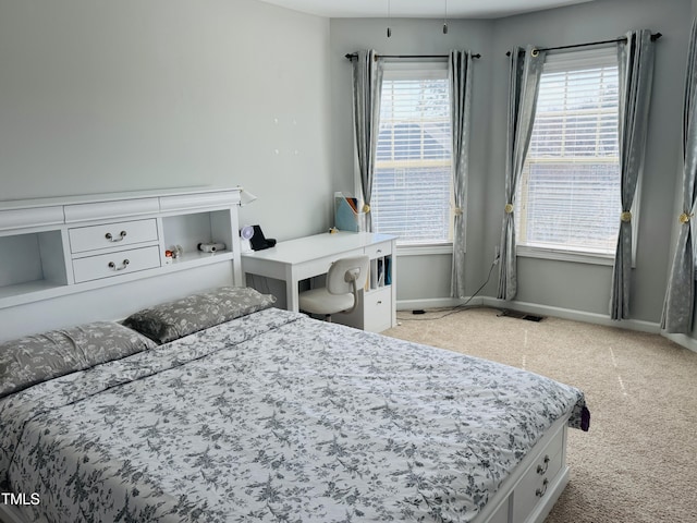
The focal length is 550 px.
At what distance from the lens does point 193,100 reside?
3492 millimetres

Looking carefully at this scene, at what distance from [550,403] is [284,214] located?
2.65m

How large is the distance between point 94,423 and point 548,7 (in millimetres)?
4267

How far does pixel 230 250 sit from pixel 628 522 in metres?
2.63

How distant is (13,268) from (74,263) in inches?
11.5

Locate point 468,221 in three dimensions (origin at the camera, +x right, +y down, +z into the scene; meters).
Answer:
(1.09, -0.36, 4.94)

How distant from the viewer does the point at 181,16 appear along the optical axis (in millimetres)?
3359

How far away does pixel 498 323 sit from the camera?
14.8 ft

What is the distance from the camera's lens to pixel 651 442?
8.76 ft

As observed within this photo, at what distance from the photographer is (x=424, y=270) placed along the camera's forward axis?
4.93m

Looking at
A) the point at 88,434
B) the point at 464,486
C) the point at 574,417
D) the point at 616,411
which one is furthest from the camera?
the point at 616,411

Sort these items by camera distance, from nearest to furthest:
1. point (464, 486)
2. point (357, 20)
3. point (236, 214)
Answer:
1. point (464, 486)
2. point (236, 214)
3. point (357, 20)

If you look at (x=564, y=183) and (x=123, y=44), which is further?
(x=564, y=183)

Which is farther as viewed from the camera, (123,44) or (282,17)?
(282,17)

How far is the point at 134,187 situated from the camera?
3227 millimetres

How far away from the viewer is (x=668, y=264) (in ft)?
13.4

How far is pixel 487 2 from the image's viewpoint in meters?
4.09

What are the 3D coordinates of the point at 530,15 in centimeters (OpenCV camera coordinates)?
(148, -199, 443)

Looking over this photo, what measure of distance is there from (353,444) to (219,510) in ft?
1.60

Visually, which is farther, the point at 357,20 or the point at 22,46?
the point at 357,20

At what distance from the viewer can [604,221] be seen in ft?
14.3

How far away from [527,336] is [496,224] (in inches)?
44.6

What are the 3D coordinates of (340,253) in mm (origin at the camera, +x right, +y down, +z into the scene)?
(-57, -57, 3824)
